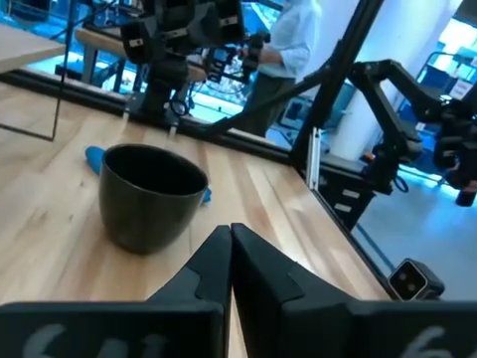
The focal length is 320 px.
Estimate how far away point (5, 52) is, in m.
0.310
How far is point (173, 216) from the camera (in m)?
0.307
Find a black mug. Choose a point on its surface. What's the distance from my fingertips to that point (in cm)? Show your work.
Where the fingertips would meet: pixel (229, 238), depth ≈ 11.0 cm
Black mug: pixel (132, 194), depth ≈ 28.9 cm
Ahead = object depth - fingertip depth = 28.9 - 11.0 = 17.9 cm
Right of the fingertips ≈ -7.0 cm
Down from the fingertips ≈ -0.8 cm
Distance = √(ahead² + right² + down²) = √(17.9² + (-7.0)² + (-0.8)²) = 19.2 cm
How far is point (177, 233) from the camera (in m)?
0.331
